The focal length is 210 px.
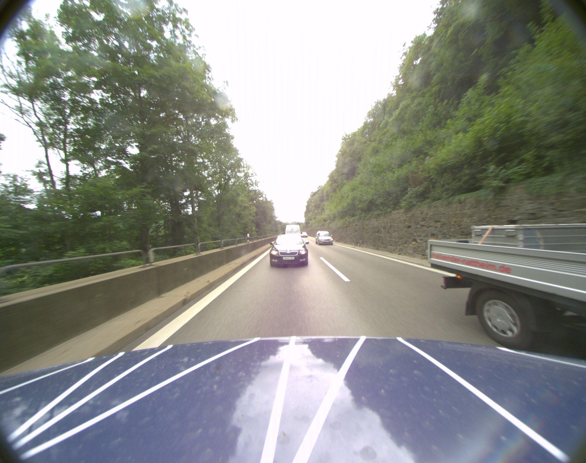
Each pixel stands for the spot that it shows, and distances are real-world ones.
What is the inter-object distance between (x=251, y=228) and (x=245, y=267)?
36.9 m

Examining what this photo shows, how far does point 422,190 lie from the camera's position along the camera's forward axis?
1120cm

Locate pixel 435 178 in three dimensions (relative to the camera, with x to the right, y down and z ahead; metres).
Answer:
(6.80, -2.64, 9.93)

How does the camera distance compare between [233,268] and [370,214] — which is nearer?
[233,268]

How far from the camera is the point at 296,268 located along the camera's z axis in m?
9.50

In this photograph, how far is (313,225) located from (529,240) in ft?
219

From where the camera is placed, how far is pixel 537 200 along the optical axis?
7.17ft

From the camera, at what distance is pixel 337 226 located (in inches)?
1194

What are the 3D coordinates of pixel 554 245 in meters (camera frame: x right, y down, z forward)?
(2.64, 0.12, 2.08)

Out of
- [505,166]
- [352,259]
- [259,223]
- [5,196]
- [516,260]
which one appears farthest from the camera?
[259,223]

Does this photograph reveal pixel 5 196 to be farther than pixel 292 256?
Yes

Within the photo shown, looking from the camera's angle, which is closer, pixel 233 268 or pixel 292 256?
pixel 233 268

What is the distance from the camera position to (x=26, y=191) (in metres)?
14.2

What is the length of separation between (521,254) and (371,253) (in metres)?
12.3

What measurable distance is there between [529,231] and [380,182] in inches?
627

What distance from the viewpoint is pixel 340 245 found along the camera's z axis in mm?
22461

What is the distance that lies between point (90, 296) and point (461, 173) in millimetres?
12423

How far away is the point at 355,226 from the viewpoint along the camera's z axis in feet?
72.2

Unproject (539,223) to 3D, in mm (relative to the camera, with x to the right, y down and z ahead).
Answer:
(2565, -104, 2147)

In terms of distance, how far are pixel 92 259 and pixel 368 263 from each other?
13281 mm

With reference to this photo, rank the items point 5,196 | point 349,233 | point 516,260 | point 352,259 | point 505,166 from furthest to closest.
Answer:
1. point 349,233
2. point 5,196
3. point 352,259
4. point 505,166
5. point 516,260

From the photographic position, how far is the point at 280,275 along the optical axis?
819 centimetres

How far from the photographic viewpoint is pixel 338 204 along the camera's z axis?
3909cm
